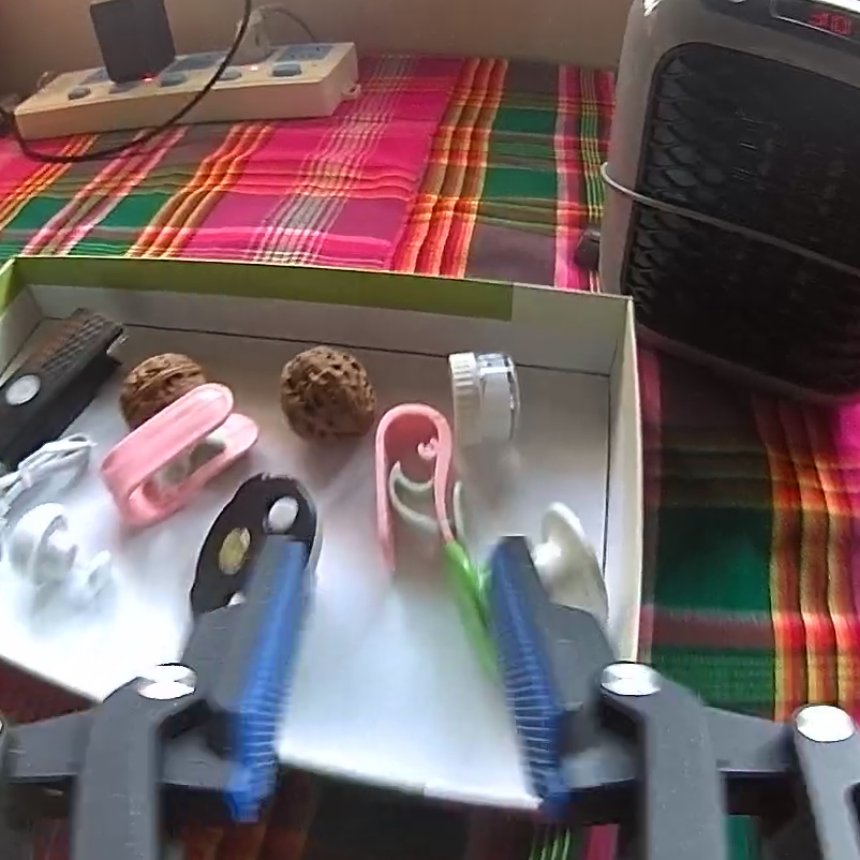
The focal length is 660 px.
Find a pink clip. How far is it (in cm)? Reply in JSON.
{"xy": [141, 465], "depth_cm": 18.0}
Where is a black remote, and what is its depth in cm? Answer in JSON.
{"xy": [52, 383], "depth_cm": 20.5}
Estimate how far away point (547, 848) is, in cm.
12.4
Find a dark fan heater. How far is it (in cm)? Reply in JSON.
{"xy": [797, 142], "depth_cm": 14.4}
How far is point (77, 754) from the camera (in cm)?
6.7
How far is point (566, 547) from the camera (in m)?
0.143
